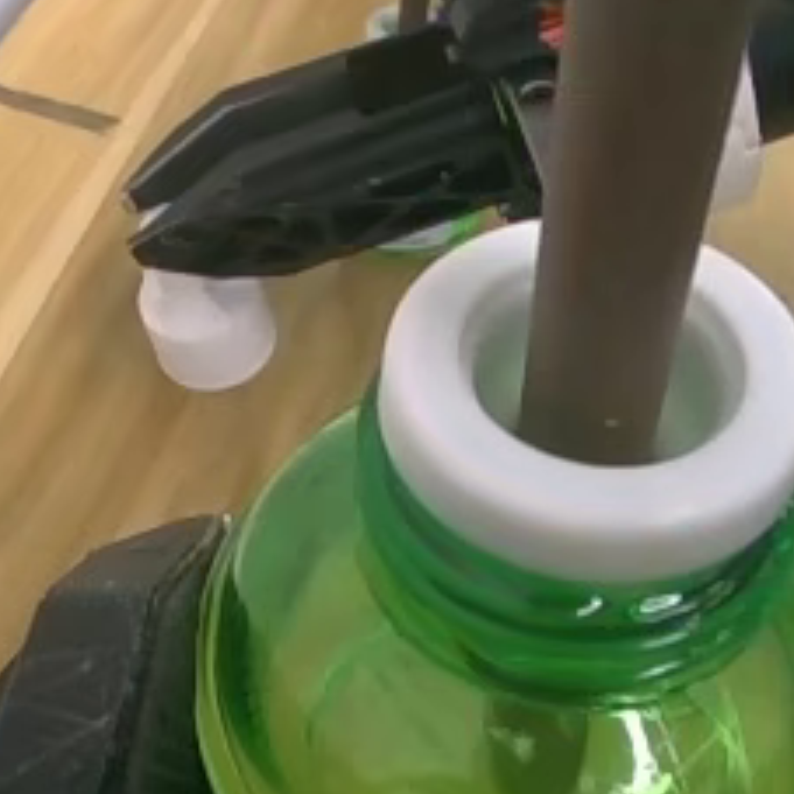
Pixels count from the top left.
How much jaw opening does the small white cap at (x=211, y=330) require? (in centimetres)
2.7cm
Which would the camera see as farther away: the small white cap at (x=211, y=330) or the bottle?
A: the small white cap
B: the bottle
A
